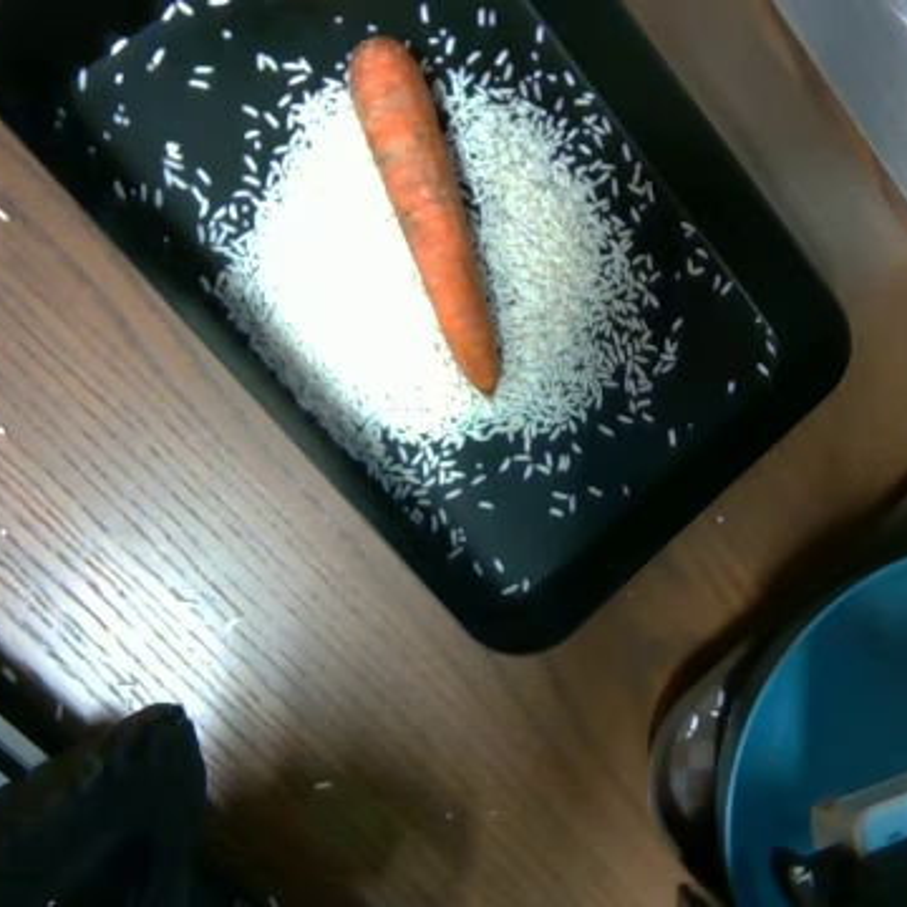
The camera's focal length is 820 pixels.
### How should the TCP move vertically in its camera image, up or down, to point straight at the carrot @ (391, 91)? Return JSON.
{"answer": "up"}

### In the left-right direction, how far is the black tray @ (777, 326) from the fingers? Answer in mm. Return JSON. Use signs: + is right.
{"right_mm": 85}

